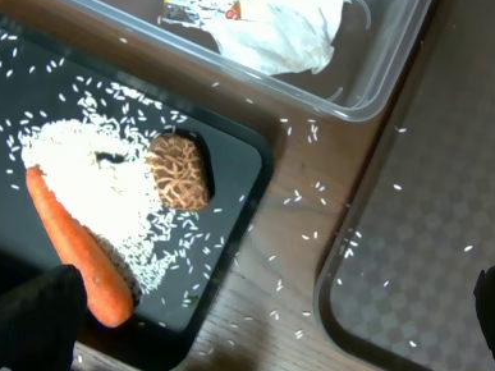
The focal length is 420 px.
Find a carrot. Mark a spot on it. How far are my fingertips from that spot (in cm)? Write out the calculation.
Where the fingertips would meet: at (280, 288), depth ≈ 9.5 cm
Carrot: at (81, 253), depth ≈ 31.0 cm
Ahead = object depth - fingertip depth = 31.0 - 9.5 = 21.5 cm
Right of the fingertips ≈ -15.2 cm
Down from the fingertips ≈ 5.1 cm
Distance = sqrt(ahead^2 + right^2 + down^2) = sqrt(21.5^2 + (-15.2)^2 + 5.1^2) = 26.8 cm
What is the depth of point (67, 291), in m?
0.088
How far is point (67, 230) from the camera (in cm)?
31.6
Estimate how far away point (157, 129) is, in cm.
33.6
